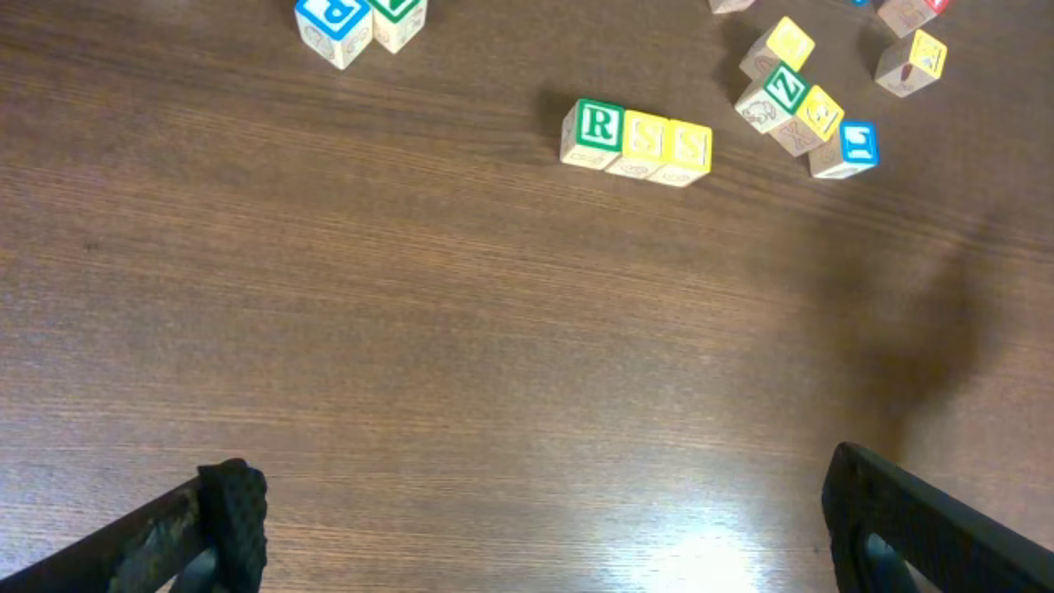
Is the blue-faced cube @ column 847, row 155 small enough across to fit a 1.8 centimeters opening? no
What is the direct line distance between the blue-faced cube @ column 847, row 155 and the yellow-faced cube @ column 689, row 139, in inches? 4.9 inches
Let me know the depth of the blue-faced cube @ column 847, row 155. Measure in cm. 37.0 centimeters
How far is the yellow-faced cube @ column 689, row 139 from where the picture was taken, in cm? 33.8 centimeters
